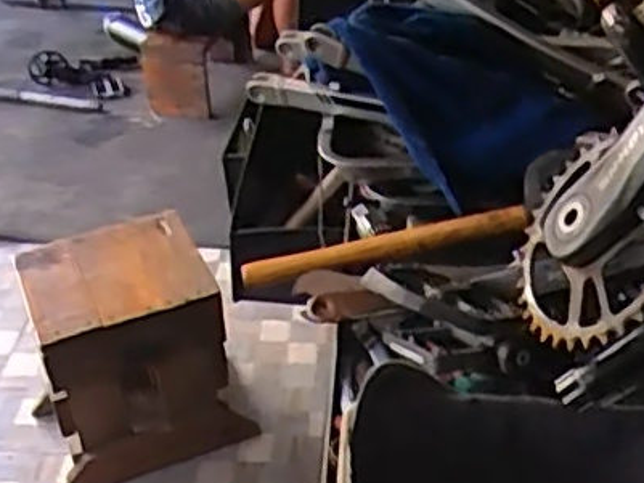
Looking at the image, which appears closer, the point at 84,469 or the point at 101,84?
the point at 84,469

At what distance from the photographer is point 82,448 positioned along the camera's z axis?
166.6cm

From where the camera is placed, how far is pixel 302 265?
87.7 cm

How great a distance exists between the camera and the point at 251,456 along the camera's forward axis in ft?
5.872

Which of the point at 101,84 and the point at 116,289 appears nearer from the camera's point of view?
the point at 116,289

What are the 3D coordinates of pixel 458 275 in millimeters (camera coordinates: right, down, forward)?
(120, 30, 815)

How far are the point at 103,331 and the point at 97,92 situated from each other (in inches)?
53.01

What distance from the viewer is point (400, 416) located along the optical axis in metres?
0.659

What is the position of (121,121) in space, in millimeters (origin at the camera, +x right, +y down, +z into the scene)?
(-572, -344, 2669)

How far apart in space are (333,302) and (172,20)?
1928 millimetres

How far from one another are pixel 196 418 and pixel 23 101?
4.558ft

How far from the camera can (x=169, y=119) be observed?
2.665 m

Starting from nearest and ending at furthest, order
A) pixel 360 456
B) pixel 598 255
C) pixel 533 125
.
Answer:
1. pixel 598 255
2. pixel 360 456
3. pixel 533 125

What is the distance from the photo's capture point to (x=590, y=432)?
2.161 ft

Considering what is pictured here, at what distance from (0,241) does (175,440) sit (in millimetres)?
838

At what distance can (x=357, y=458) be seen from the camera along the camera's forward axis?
66.1 centimetres

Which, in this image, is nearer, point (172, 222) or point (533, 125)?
point (533, 125)

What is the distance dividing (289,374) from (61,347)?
567mm

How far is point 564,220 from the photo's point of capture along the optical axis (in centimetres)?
52.6

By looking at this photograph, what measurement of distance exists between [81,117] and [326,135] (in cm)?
191.3

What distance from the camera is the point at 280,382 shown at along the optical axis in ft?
6.373

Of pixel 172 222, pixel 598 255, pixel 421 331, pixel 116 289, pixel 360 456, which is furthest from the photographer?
pixel 172 222

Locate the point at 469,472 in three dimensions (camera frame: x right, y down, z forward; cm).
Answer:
(10.9, 17.0, 67.9)
